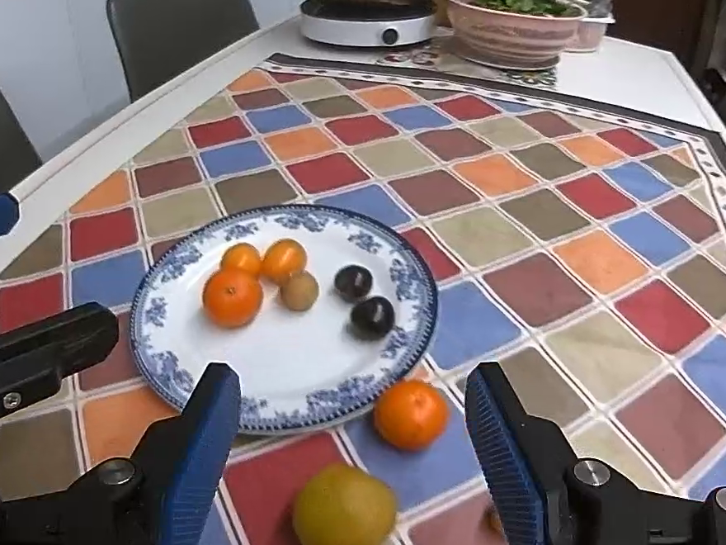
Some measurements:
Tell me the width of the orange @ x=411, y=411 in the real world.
approximately 3.8 cm
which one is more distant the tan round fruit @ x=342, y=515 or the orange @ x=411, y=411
the orange
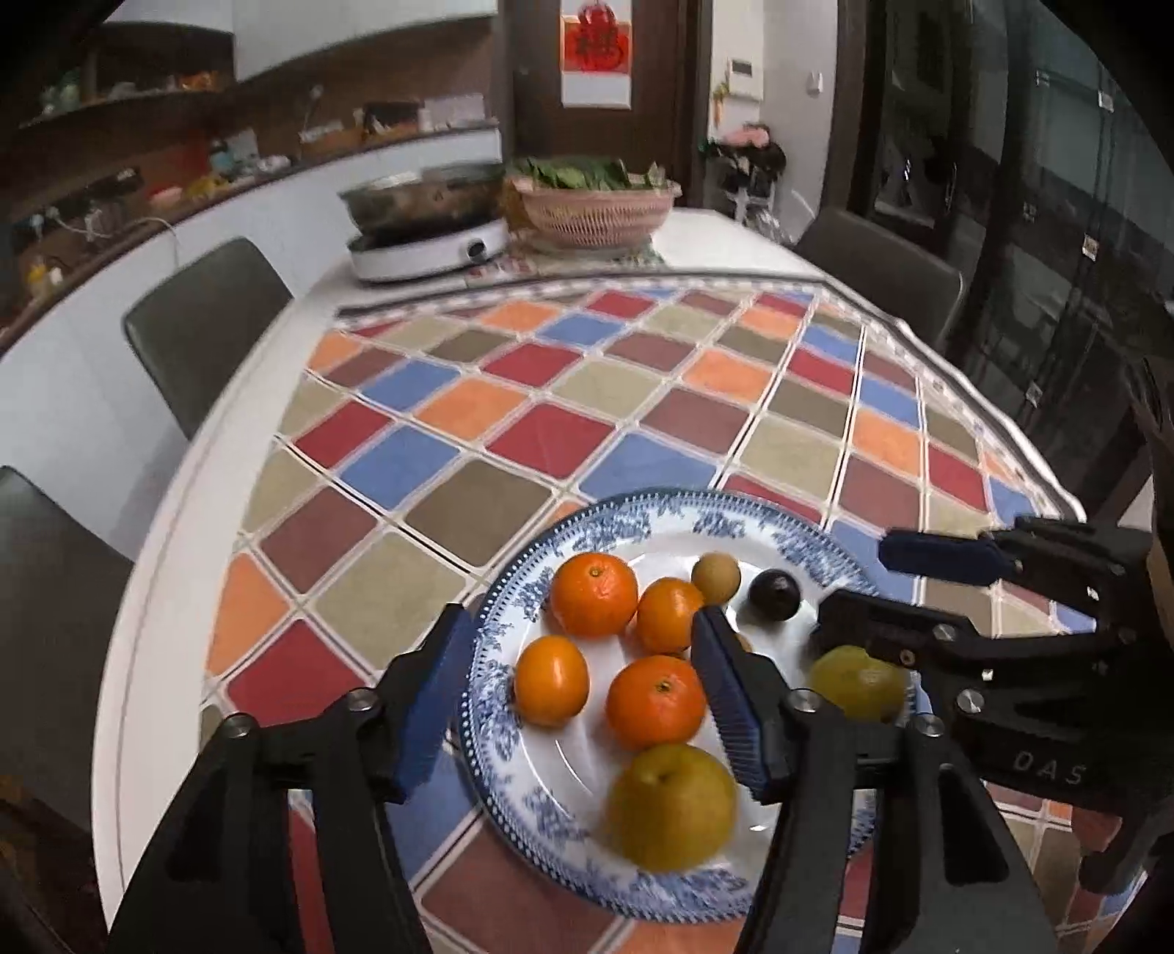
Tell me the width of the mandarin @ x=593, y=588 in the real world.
approximately 3.9 cm
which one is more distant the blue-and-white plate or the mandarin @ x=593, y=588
the mandarin
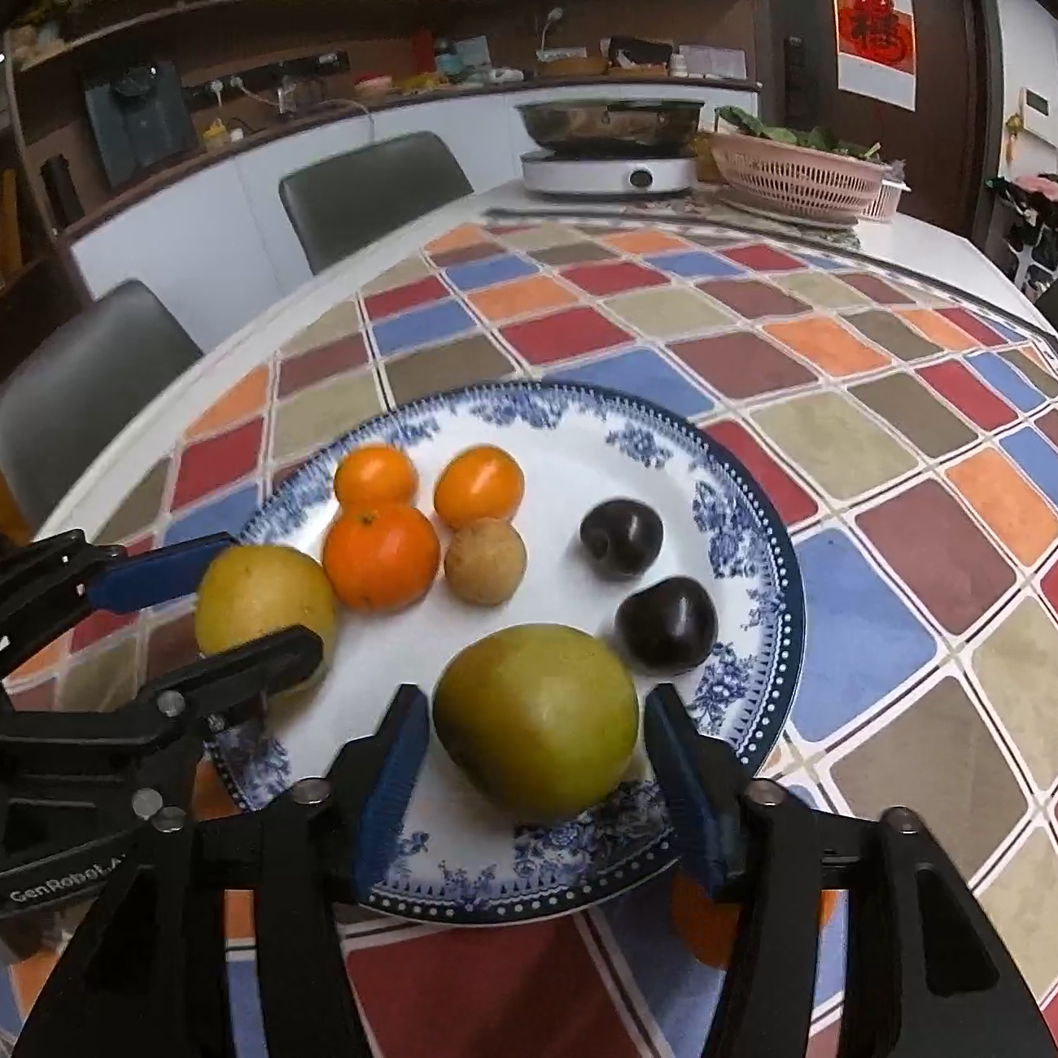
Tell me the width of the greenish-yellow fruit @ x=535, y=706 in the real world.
approximately 4.3 cm
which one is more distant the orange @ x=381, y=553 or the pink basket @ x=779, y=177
the pink basket
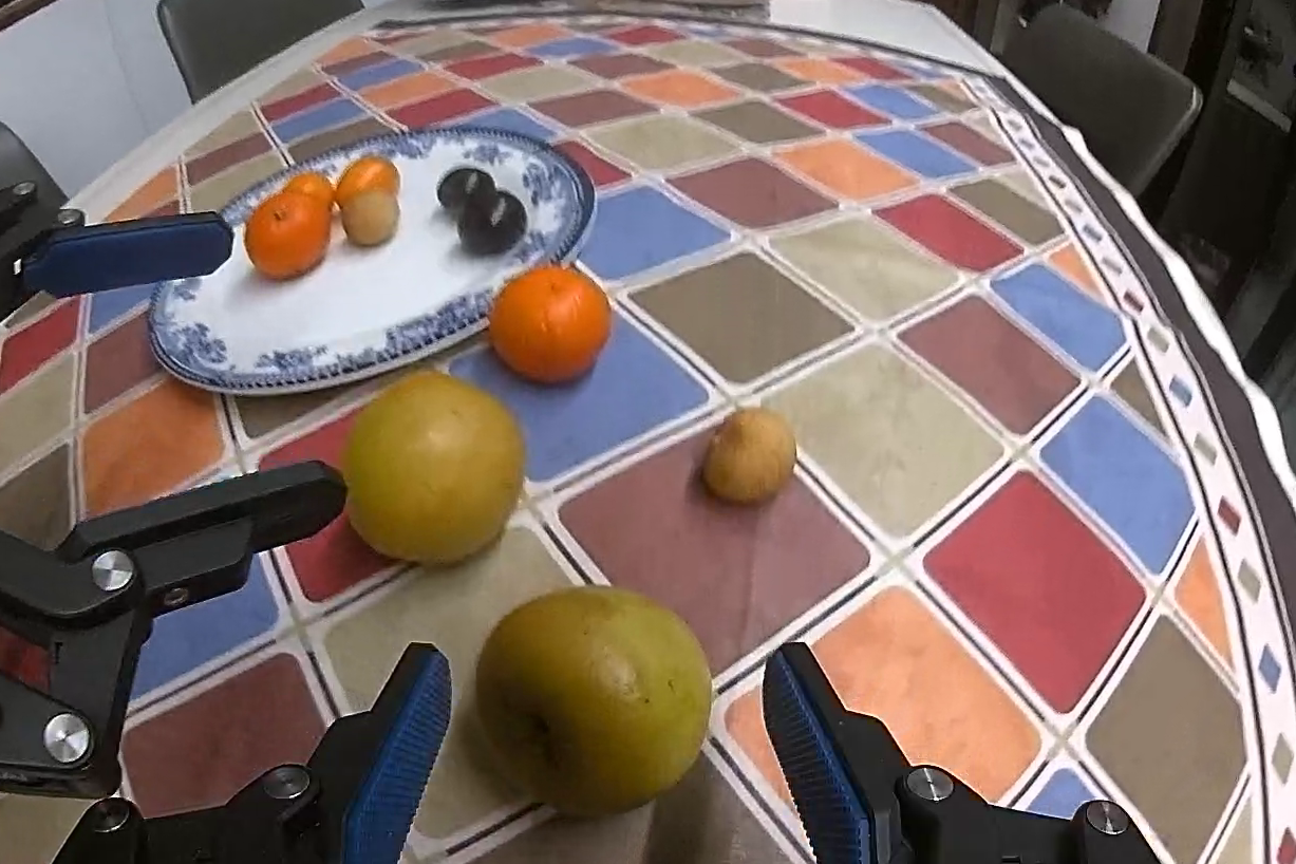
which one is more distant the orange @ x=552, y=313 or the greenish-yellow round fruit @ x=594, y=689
the orange
